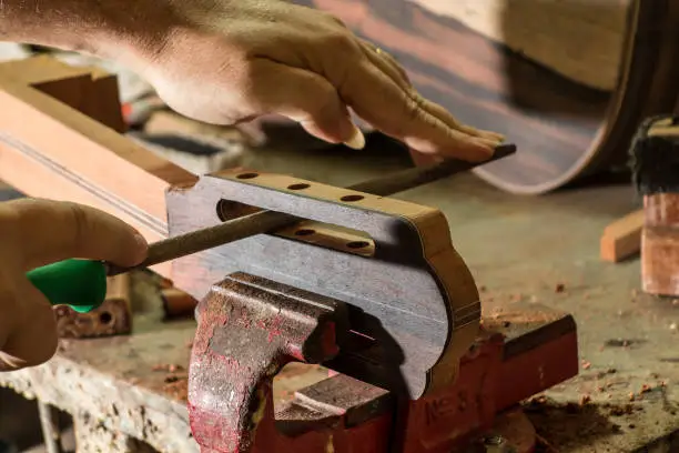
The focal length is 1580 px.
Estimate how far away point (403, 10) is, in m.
1.149
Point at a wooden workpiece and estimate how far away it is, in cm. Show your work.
Position in the image: (622, 238)
Opposite edges: (605, 260), (642, 210)
Size in pixels = sqrt((642 - 605)^2 + (260 - 210)^2) = 62 px
Actual size ≈ 3.9 cm
Distance = focal length * actual size / size in pixels = 1580 * 3.9 / 62 = 99.4 cm
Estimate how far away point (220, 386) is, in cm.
68.9
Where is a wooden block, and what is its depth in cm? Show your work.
Position in the image: (100, 315)
Opposite edges: (59, 335), (129, 299)
Size in pixels = sqrt((129 - 59)^2 + (335 - 299)^2) = 79 px
Actual size ≈ 4.6 cm
Distance = focal length * actual size / size in pixels = 1580 * 4.6 / 79 = 92.0 cm
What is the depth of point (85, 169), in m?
0.836
